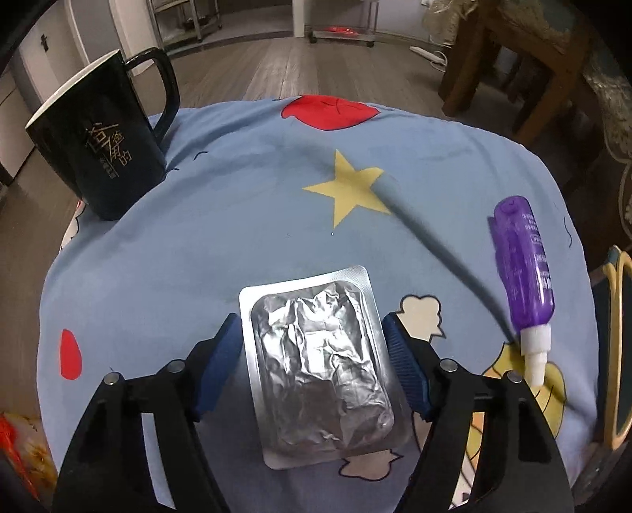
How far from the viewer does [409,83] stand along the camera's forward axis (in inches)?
27.29

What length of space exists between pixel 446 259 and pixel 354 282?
6.2cm

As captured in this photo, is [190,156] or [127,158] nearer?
[127,158]

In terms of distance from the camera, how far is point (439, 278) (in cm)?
12.9

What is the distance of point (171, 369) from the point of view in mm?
70

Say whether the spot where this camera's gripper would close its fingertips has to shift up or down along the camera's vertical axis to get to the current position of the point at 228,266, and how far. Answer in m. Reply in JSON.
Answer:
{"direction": "up", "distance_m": 0.030}

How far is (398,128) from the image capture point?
181mm

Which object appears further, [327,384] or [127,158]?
[127,158]

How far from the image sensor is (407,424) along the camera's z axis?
0.088 metres

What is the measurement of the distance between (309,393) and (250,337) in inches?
1.51

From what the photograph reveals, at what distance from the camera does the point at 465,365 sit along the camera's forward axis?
0.353 feet

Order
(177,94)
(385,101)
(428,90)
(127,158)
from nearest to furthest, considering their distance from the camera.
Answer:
(127,158), (177,94), (385,101), (428,90)

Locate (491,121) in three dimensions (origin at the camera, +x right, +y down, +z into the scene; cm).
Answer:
(68.6, -52.6, 63.1)

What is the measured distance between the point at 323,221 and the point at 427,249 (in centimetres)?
6.6

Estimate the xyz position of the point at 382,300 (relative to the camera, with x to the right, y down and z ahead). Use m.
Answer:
(0.037, 0.022, 0.125)

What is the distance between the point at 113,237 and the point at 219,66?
1.128 meters

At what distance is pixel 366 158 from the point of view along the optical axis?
16.1cm

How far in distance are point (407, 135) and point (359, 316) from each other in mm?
159

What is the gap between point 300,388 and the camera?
9.5 cm

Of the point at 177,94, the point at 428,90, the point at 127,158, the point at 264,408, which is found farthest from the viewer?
the point at 428,90

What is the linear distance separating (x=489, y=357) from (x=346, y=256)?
0.109 meters

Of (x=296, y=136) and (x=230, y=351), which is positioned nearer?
(x=230, y=351)

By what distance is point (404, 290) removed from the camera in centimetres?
12.7

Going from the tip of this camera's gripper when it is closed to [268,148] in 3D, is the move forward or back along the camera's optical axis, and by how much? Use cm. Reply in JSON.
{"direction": "forward", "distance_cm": 2.7}

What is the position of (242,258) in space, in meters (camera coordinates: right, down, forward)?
(-0.039, 0.000, 0.132)

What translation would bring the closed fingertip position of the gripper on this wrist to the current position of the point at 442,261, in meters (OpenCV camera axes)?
(0.078, -0.033, 0.002)

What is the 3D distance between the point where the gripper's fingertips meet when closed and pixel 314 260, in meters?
0.034
